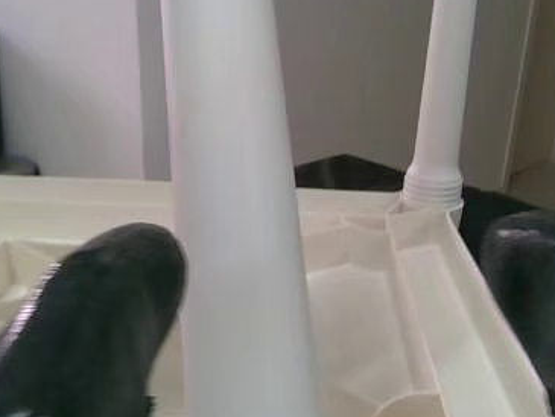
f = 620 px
Input: Tell me the distance between the camera and pixel 421,375. (in cm) Number only.
Output: 25.2
Input: Which of these is closer to the viewer: pixel 400,257 or pixel 28,331?
Output: pixel 28,331
Input: How big is the depth gap between pixel 393,384 and pixel 554,256? (in cm) Number only.
Output: 17.2
Input: What is the distance between the camera and pixel 342,224? (in cm) Number only.
Output: 39.0
Input: Determine whether pixel 180,299 is located at a distance greater than 6 centimetres from the camera. (Y/N)
Output: Y
